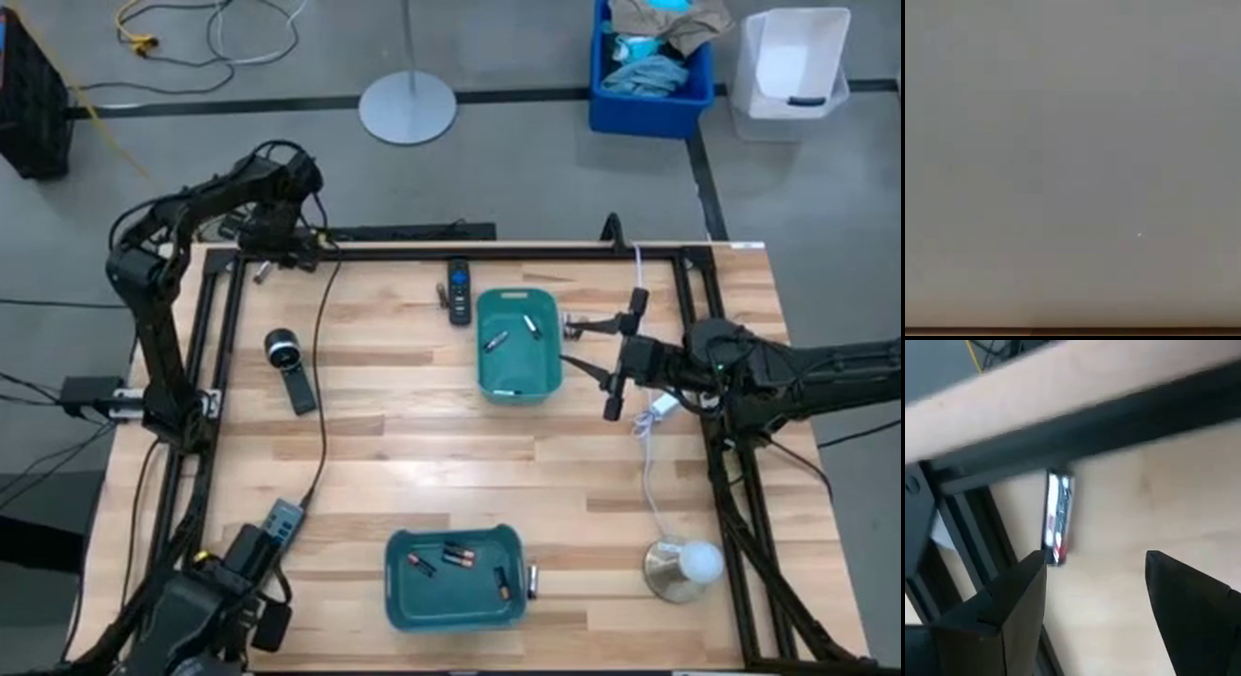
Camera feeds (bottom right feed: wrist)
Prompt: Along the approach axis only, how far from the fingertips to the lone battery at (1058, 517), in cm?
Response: The along-axis distance from the fingertips to the lone battery at (1058, 517) works out to 4 cm.

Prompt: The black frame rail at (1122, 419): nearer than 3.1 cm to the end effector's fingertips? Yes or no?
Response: No

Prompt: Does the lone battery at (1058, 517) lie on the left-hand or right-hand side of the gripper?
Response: To reach the lone battery at (1058, 517), the hand has to go left.

